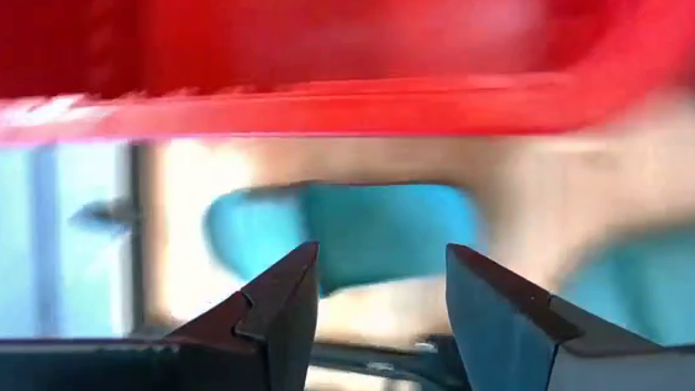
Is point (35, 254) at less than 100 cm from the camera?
Yes.
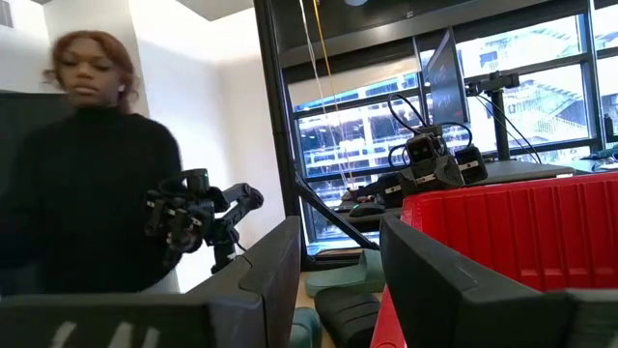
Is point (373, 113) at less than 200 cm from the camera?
No.
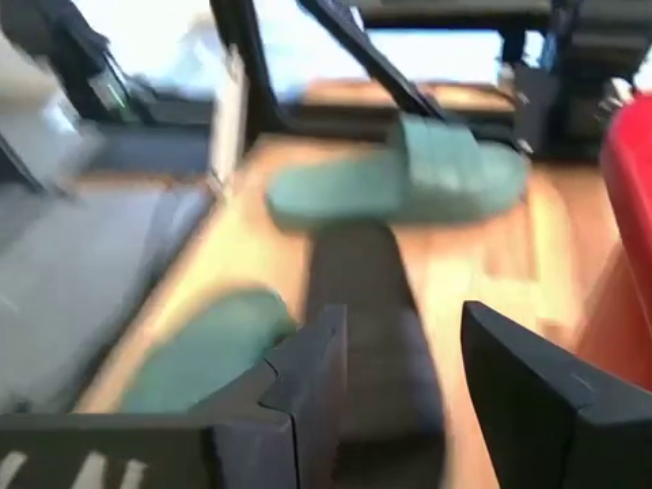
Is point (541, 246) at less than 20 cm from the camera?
No.
